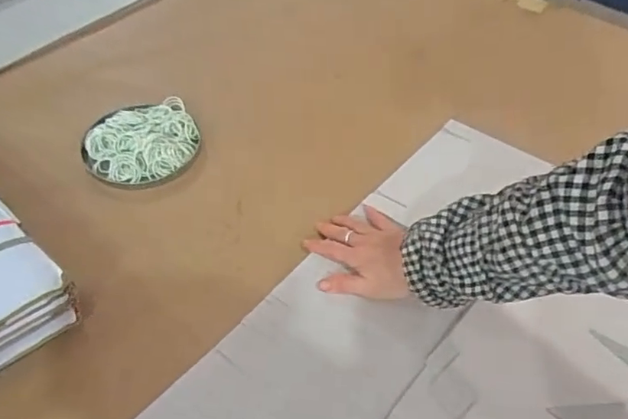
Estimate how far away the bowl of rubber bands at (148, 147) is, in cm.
72.6
